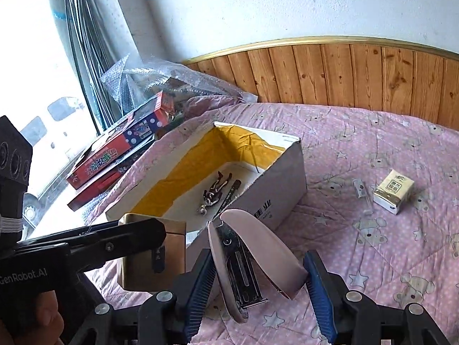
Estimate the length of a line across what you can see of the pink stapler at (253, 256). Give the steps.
Actual size ≈ 3.7 cm
Edge pixels: (217, 275), (283, 242)
Apparent size = √((283 − 217)² + (275 − 242)²) = 74 px
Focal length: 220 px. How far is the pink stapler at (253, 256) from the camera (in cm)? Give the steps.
Distance = focal length × actual size ÷ apparent size = 220 × 3.7 ÷ 74 = 11.0 cm
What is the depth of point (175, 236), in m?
0.14
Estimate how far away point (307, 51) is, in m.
0.55
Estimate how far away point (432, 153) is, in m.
0.39
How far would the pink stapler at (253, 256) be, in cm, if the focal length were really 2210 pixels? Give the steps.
Distance = focal length × actual size ÷ apparent size = 2210 × 3.7 ÷ 74 = 110.5 cm
